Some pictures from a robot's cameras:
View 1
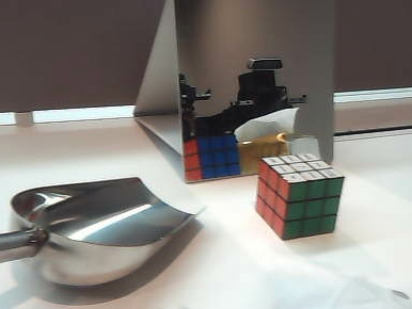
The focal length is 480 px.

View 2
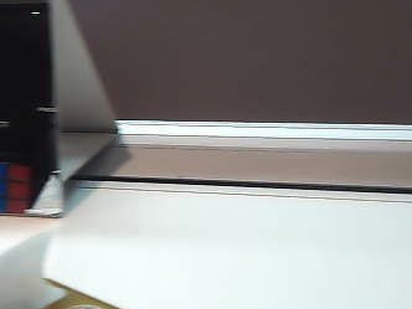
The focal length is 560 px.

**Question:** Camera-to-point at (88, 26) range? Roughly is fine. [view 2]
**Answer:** 644 millimetres

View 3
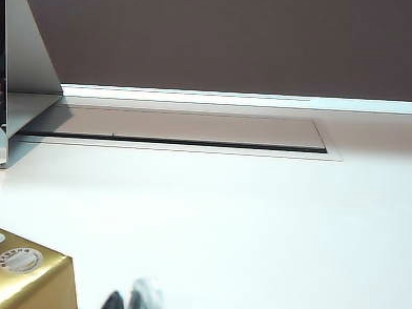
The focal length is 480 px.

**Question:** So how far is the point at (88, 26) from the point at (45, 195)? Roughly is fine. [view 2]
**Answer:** 230 millimetres

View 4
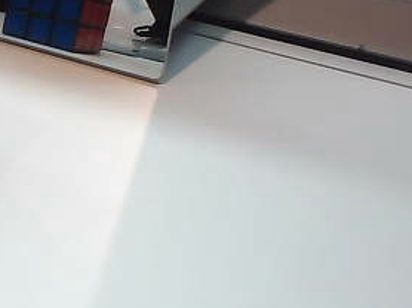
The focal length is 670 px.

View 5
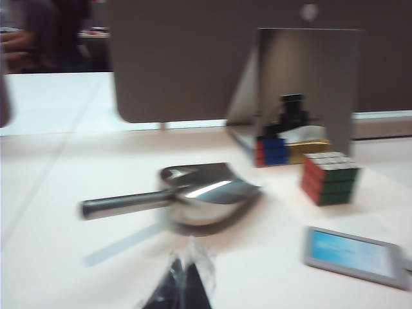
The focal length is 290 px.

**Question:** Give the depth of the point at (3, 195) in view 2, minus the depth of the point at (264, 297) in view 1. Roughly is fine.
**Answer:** 149 millimetres

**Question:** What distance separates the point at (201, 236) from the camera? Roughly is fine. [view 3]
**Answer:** 408 millimetres

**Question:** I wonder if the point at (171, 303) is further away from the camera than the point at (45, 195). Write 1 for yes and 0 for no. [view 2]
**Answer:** 0

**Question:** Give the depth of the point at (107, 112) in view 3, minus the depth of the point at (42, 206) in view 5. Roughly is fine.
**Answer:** 224 millimetres

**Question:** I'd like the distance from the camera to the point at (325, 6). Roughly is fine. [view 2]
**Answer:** 606 millimetres

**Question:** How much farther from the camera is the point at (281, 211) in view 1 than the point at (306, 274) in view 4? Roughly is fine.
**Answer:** 152 millimetres

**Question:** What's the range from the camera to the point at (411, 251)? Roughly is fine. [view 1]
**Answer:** 430 millimetres

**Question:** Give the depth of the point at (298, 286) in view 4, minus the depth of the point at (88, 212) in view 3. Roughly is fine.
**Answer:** -153 millimetres

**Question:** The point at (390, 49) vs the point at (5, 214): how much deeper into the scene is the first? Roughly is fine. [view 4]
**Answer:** 146 millimetres

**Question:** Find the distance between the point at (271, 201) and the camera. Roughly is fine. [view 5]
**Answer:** 425 millimetres

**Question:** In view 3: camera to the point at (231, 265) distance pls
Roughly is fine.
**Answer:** 378 millimetres

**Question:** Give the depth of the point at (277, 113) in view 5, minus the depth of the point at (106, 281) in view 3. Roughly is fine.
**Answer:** 163 millimetres

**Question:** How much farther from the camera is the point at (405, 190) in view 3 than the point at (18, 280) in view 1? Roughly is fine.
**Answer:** 132 millimetres

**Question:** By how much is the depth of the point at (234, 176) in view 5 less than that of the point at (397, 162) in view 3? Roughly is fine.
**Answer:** 79 millimetres

